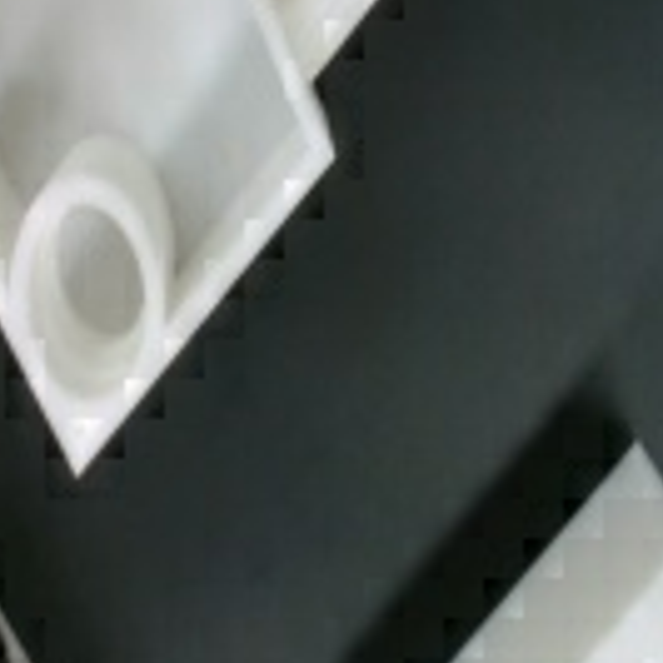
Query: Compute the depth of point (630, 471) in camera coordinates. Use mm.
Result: 211 millimetres.
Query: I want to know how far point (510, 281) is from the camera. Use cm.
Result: 20.5 centimetres.
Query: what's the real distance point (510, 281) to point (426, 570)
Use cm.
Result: 5.0 centimetres.
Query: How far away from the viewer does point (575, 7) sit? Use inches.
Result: 7.6 inches.
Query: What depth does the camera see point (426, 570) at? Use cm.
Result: 21.8 centimetres.
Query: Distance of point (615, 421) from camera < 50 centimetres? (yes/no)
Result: Yes.
